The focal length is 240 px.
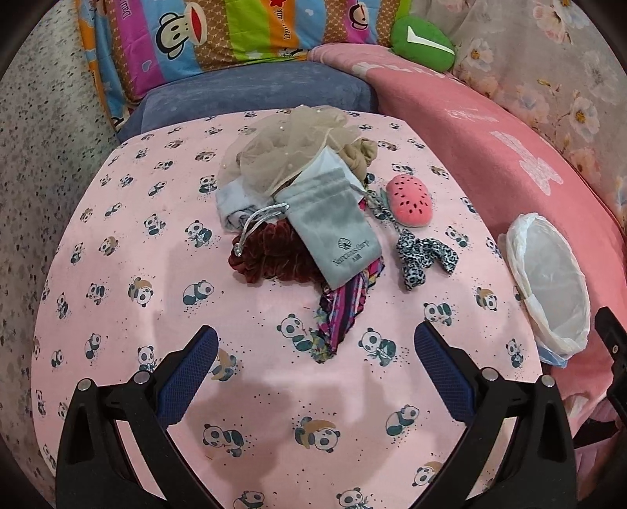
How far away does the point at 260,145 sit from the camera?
22.2 cm

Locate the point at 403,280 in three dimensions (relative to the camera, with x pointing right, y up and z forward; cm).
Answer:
(9.0, -2.7, 23.3)

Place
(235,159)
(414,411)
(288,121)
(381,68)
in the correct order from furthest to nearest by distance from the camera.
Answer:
1. (381,68)
2. (235,159)
3. (288,121)
4. (414,411)

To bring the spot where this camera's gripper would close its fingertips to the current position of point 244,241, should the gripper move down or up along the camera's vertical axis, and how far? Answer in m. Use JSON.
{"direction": "up", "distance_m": 0.045}

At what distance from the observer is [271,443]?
143 mm

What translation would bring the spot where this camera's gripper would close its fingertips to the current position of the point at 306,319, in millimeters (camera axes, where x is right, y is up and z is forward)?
(-6, -22, 76)

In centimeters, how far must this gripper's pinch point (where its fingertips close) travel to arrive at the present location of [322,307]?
7.6

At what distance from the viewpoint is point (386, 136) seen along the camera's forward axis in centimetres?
39.9

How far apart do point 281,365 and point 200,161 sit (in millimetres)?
307

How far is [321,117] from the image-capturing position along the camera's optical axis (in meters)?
0.220

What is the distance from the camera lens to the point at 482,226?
11.50 inches

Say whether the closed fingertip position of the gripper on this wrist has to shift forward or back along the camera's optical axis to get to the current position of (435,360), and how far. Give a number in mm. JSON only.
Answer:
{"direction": "back", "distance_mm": 44}

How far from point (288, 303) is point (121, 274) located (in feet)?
0.650

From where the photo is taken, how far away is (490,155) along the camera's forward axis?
387 millimetres

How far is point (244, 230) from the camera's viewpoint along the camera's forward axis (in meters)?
0.189

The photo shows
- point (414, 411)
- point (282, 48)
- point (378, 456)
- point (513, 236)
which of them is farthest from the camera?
point (282, 48)

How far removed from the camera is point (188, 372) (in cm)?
7.9

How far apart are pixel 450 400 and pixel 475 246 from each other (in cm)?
26.4

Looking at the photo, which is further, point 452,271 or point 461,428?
point 452,271

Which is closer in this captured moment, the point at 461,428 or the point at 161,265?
the point at 461,428

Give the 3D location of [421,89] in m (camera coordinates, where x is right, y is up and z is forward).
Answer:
(0.306, 0.470, 0.519)

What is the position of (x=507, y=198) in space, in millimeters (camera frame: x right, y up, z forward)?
(410, 118, 380)

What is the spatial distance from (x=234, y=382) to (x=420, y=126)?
26.60 inches

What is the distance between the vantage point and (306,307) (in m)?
0.213

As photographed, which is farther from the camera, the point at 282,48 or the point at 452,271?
the point at 282,48

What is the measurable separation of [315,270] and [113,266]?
241mm

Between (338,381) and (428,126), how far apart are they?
2.005 ft
